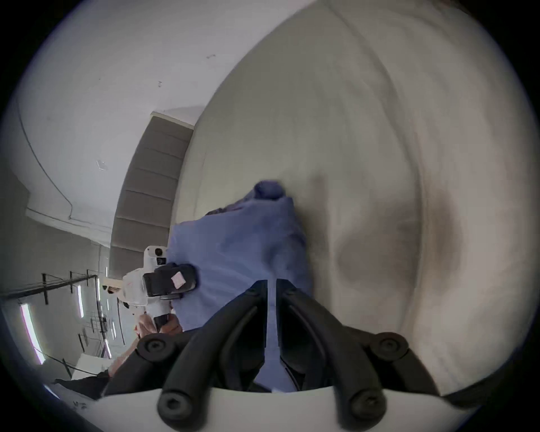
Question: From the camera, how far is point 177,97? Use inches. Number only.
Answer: 31.3

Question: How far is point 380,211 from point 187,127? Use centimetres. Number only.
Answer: 137.3

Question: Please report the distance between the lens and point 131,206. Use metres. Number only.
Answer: 0.684

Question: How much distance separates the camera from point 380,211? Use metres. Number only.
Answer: 0.105

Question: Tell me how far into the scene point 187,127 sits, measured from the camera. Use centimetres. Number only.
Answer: 103.2

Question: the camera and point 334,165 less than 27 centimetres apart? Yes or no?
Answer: yes

